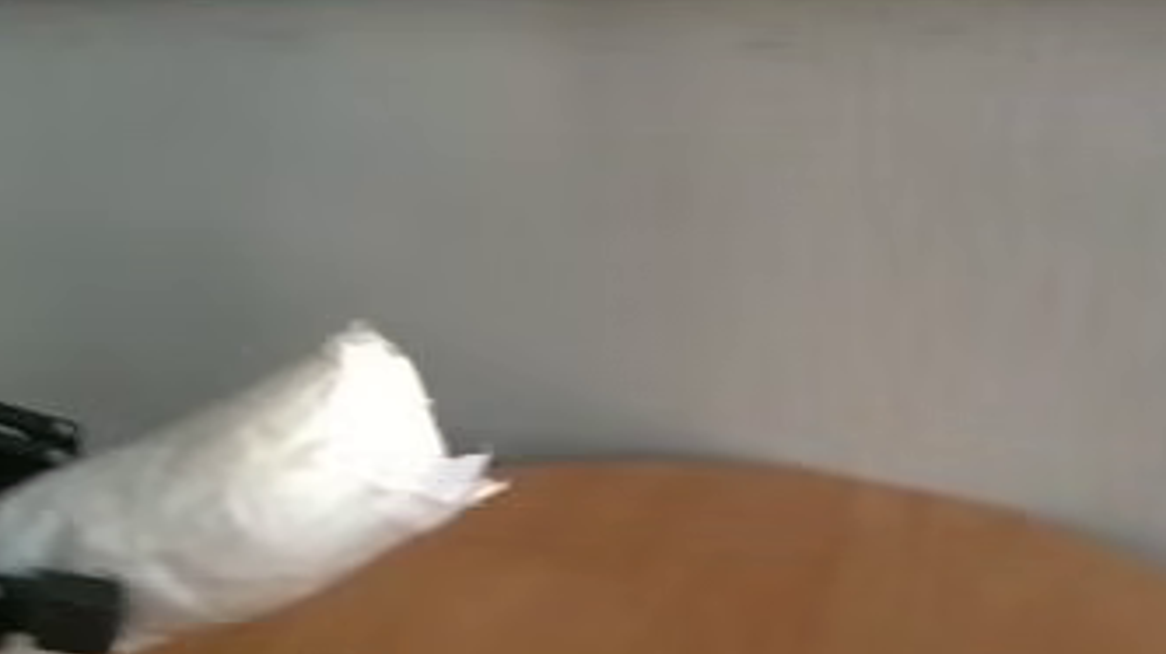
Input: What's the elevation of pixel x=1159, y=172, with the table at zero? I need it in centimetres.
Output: about 15.6 centimeters
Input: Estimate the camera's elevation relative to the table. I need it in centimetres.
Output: about 30.5 centimeters
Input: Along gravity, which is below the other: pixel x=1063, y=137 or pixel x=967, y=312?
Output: pixel x=967, y=312
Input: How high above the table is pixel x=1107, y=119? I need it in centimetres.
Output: about 17.6 centimeters
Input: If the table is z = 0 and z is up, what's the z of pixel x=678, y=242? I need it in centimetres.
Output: about 10.7 centimeters
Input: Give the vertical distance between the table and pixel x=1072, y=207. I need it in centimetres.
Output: about 13.9 centimeters
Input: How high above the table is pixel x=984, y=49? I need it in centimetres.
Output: about 20.2 centimeters
